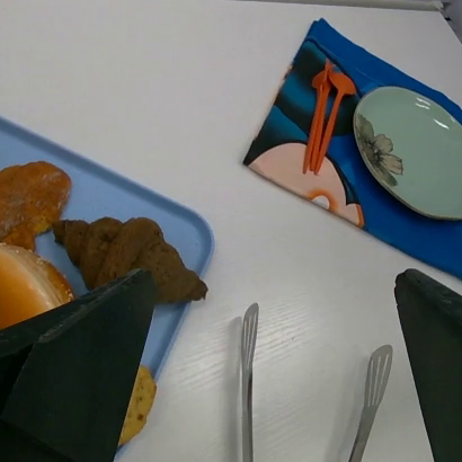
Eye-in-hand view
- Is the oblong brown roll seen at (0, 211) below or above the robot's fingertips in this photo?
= above
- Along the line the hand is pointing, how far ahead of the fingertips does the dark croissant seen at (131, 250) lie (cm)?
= 10
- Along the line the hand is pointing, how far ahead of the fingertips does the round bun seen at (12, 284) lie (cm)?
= 7
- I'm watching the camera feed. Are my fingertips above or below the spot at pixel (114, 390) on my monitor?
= above
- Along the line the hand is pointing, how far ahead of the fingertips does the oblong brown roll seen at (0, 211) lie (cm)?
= 13
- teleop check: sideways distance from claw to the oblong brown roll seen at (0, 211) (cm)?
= 20 left
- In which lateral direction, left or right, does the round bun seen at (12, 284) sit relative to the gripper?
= left
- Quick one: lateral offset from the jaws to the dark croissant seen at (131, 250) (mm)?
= 108 left
